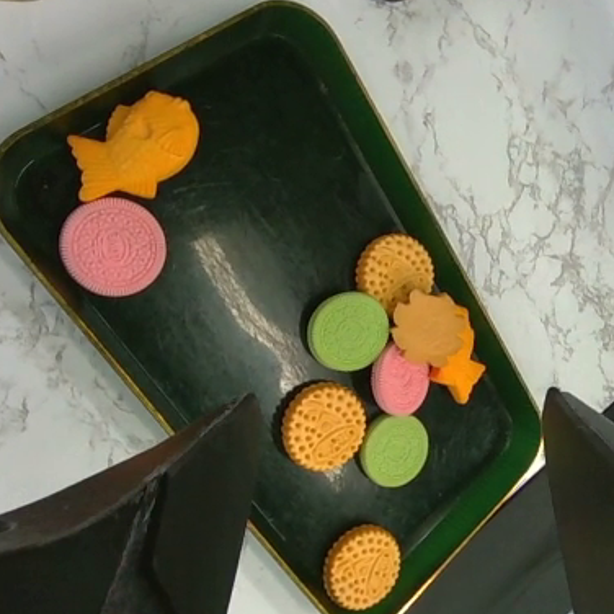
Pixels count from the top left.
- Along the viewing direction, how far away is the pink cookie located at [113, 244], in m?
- 0.287 m.
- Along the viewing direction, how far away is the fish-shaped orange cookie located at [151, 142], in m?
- 0.282 m.
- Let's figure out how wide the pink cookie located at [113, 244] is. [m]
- 0.044 m.
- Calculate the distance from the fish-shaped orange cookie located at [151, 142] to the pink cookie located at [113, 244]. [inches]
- 1.9 in.
